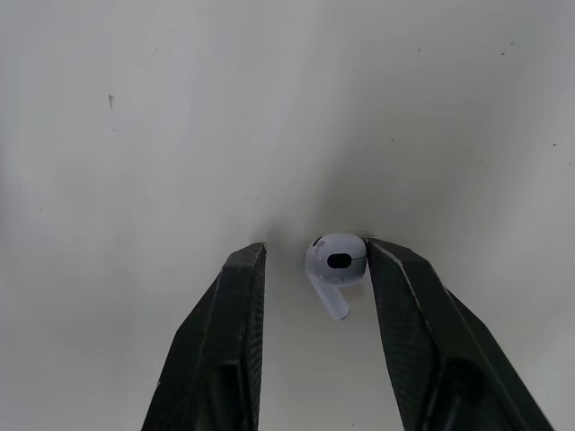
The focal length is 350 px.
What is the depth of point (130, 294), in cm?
12.0
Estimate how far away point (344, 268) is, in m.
0.105
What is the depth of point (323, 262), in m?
0.104
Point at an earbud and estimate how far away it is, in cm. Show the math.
Location: (337, 261)
Endpoints: (308, 276), (362, 276)
Size in the image = 362 - 308 = 54 px
Real size ≈ 1.6 cm
Depth = focal length × real size / size in the image = 350 × 1.6 / 54 = 10.4 cm
